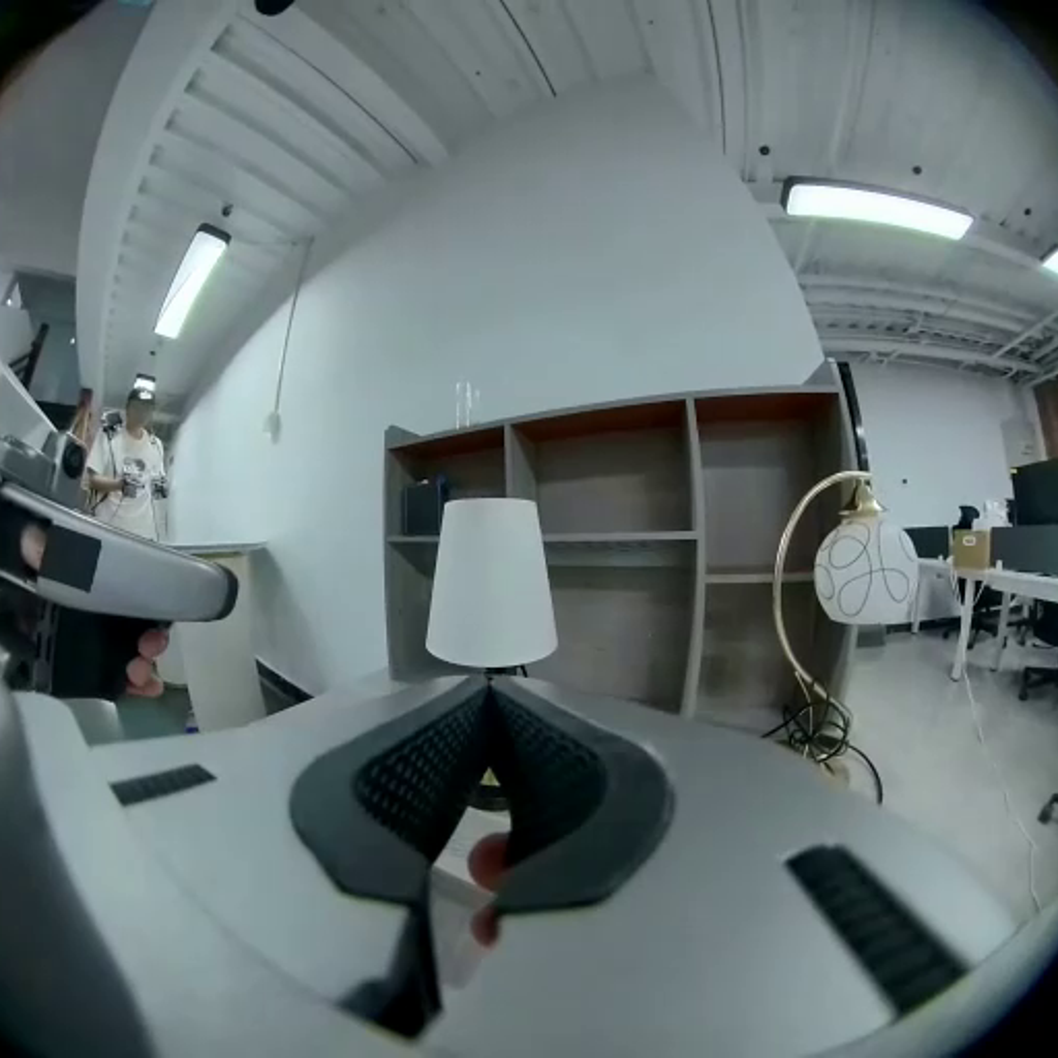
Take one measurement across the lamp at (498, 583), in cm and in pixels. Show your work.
Real span ~ 12.7 cm
Edge pixels: (432, 583), (548, 583)
Span in the image = 548 - 432 = 116 px
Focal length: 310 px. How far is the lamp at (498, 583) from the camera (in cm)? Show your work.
Distance = focal length * real span / span in the image = 310 * 12.7 / 116 = 33.9 cm
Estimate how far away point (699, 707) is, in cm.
48.8
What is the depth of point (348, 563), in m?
1.002
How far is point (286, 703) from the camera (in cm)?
120.3
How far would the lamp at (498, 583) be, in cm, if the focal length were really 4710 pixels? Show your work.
Distance = focal length * real span / span in the image = 4710 * 12.7 / 116 = 515.7 cm
